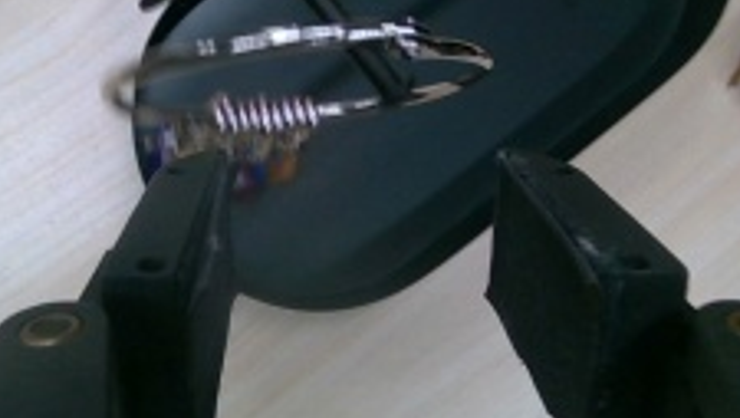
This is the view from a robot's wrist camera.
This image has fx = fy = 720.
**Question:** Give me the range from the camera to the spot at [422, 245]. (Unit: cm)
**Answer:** 32.5 centimetres.

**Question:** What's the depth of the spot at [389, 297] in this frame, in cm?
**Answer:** 32.1 centimetres.

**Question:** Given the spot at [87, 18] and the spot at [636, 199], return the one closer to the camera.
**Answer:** The spot at [87, 18].

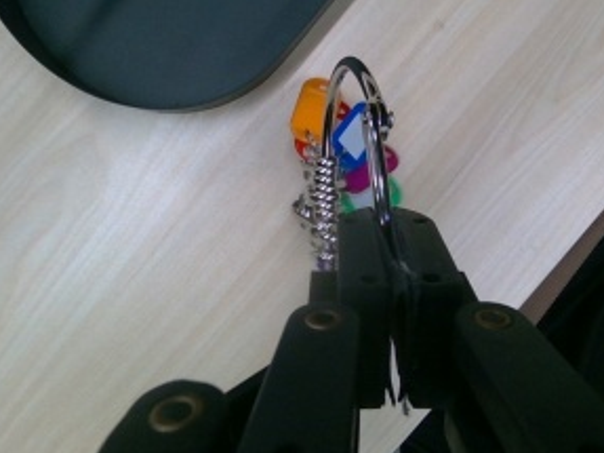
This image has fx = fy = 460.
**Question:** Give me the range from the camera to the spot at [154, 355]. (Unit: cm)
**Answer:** 27.1 centimetres.

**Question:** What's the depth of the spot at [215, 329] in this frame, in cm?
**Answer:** 27.0 centimetres.

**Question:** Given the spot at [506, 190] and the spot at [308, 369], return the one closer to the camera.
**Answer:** The spot at [308, 369].

